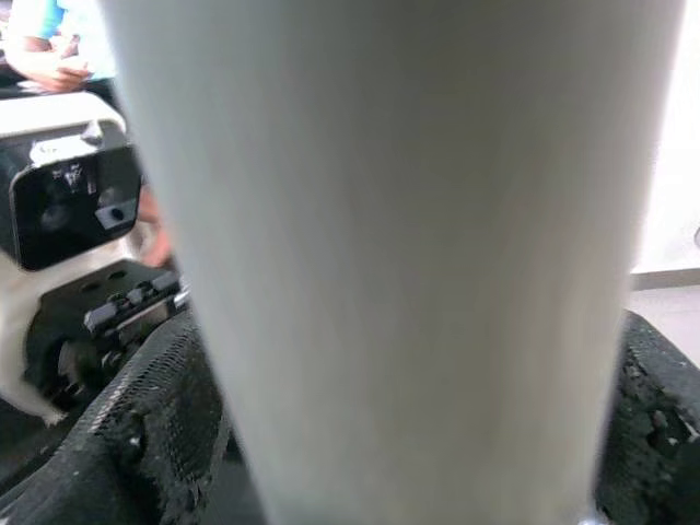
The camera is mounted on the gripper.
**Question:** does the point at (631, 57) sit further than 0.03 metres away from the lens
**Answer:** Yes

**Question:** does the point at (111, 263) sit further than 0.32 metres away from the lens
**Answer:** No

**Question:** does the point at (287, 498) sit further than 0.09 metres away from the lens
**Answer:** No

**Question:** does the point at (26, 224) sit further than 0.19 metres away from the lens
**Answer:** No

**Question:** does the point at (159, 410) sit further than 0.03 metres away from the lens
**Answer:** Yes

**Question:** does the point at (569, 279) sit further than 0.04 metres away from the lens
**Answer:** Yes

